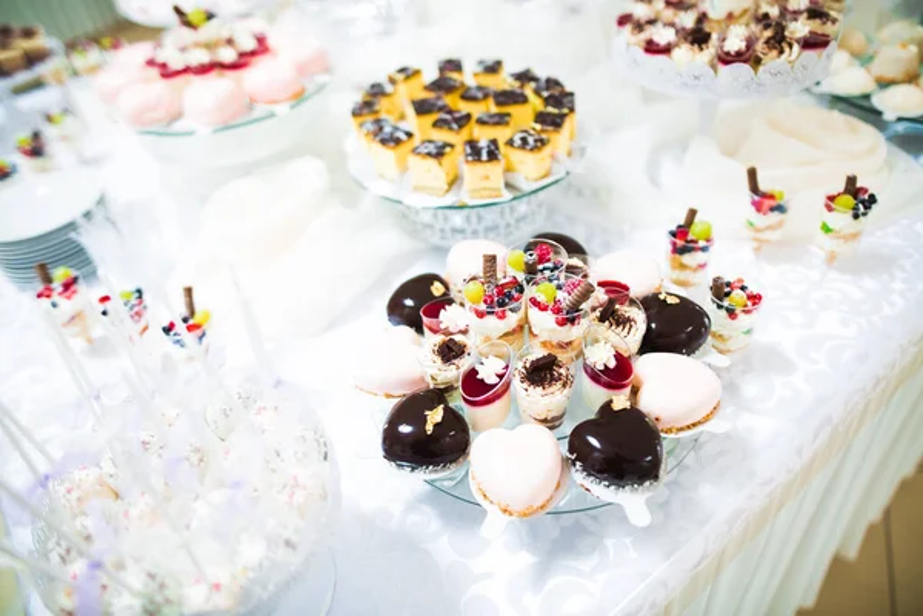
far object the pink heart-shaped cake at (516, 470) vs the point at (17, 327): point at (17, 327)
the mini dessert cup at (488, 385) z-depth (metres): 0.652
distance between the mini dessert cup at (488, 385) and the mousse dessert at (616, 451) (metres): 0.115
